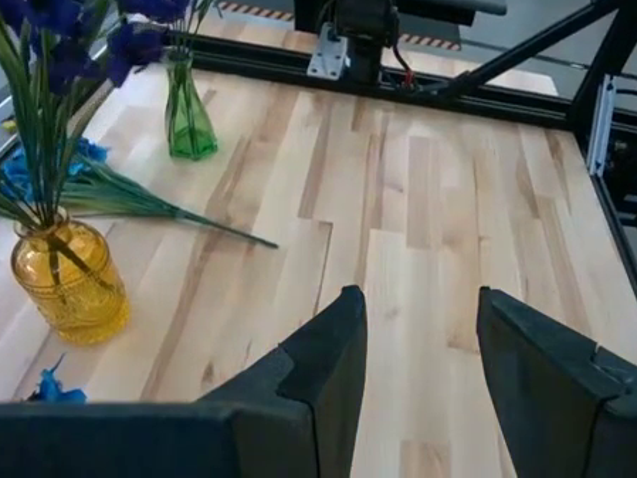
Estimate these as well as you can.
On which side of the yellow vase, left or right as the camera sees it, should a brace go so it doesn't tip when the gripper pulls it sideways?
right
From the camera's perspective, should a hand pushing the yellow vase sideways away from the gripper start on its right or left side?
right
